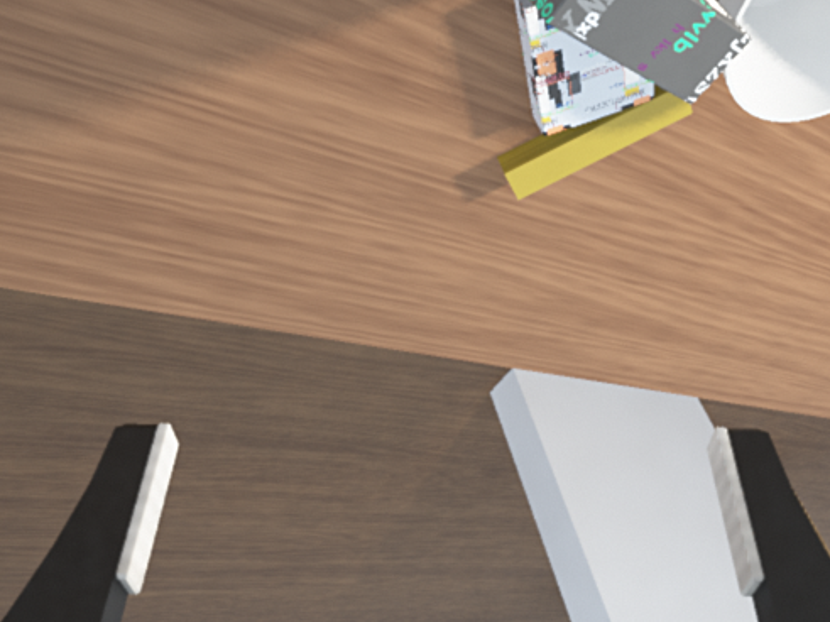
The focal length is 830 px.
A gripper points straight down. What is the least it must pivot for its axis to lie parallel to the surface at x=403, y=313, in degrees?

~90°.

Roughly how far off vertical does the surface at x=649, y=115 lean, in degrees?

~90°.

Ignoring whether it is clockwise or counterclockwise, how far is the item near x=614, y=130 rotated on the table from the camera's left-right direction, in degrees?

~25°.

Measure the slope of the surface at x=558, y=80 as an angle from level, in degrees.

~0°.

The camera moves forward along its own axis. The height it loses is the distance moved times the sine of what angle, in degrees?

~38°.

